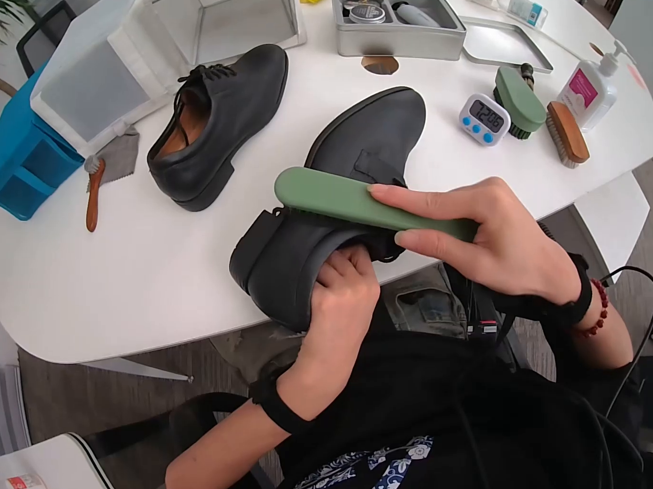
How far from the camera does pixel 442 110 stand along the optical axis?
1.223ft

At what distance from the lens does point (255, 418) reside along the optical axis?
0.236 m

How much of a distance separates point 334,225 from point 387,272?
0.103 m

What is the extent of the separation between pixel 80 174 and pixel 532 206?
0.759m

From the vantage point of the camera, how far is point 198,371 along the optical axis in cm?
100.4

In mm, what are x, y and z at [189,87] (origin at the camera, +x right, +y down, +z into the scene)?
(-160, -188, 286)

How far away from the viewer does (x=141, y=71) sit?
327 mm

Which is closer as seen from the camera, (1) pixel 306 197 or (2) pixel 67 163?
(1) pixel 306 197

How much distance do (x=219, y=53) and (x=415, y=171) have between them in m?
0.433

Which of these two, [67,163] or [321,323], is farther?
[67,163]

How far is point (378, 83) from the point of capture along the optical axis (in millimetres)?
395

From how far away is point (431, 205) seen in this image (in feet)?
0.628

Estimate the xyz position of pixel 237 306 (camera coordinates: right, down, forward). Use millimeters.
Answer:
(-101, 72, 321)

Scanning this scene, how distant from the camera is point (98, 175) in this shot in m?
0.389

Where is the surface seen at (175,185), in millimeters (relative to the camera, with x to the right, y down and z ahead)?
(-174, -68, 304)

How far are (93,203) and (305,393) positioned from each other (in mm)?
446

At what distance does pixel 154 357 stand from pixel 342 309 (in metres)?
1.113

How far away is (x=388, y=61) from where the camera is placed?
0.415 metres

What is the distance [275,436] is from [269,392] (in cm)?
5.0

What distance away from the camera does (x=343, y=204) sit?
0.704 ft
